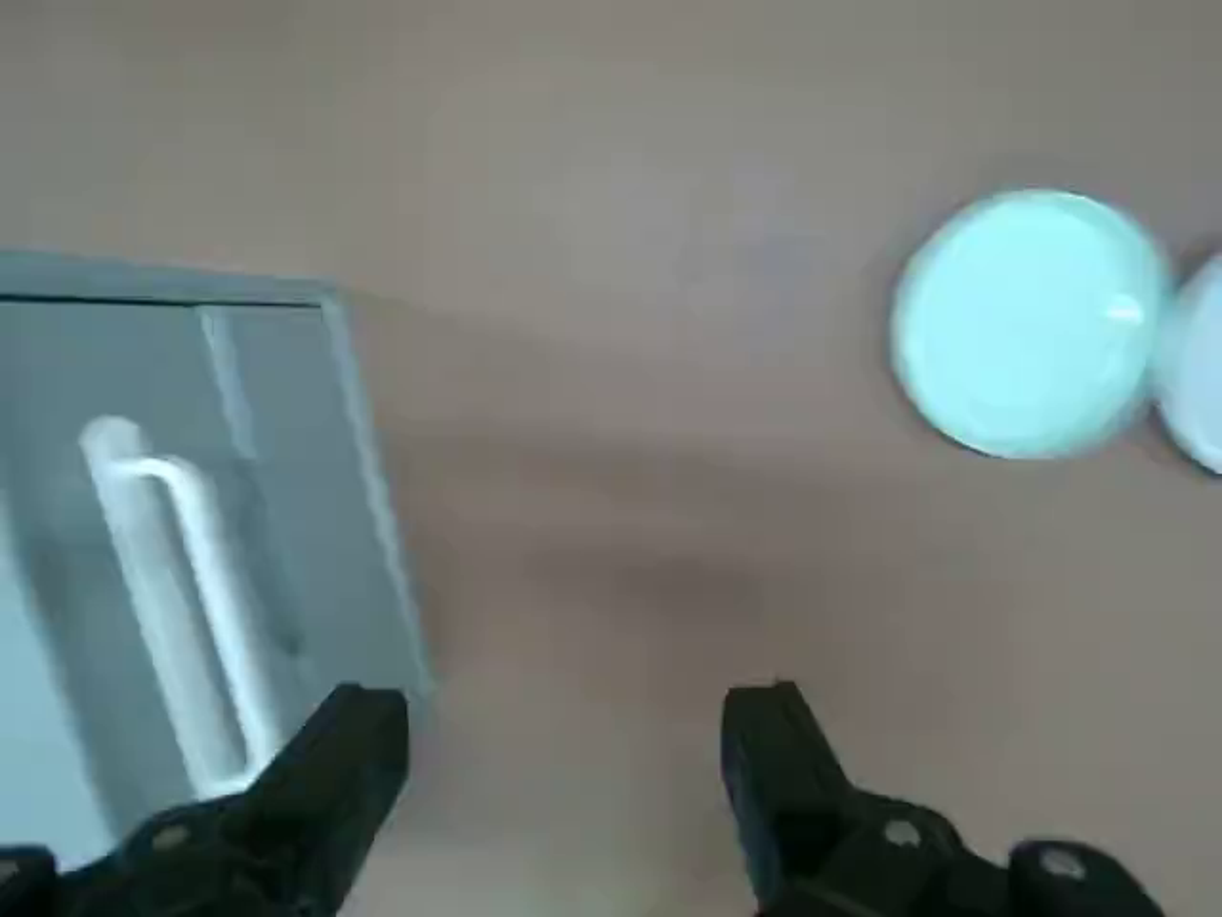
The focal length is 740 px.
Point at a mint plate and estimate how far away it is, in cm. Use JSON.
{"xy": [1032, 348], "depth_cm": 53.7}
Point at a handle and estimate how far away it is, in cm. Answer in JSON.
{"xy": [170, 572], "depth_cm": 34.6}
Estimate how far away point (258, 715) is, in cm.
35.7
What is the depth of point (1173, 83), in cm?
49.9
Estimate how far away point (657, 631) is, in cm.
59.9
